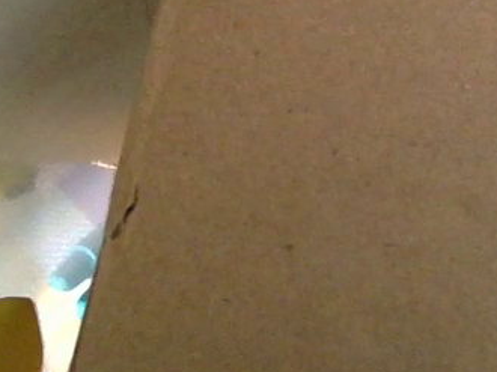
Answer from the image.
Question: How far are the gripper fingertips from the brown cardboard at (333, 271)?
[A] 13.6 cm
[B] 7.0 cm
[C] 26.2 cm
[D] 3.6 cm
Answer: [D] 3.6 cm

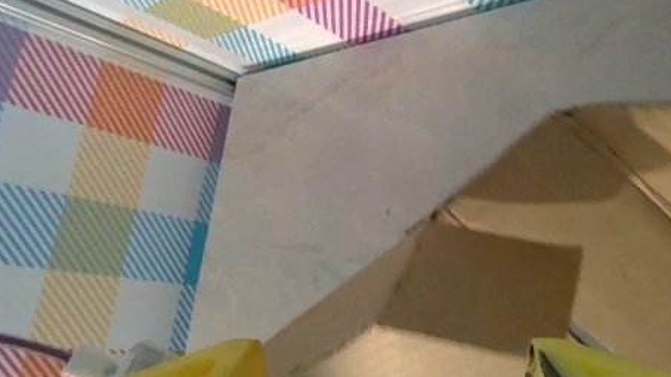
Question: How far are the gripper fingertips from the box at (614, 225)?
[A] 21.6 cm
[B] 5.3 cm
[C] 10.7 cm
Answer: [C] 10.7 cm

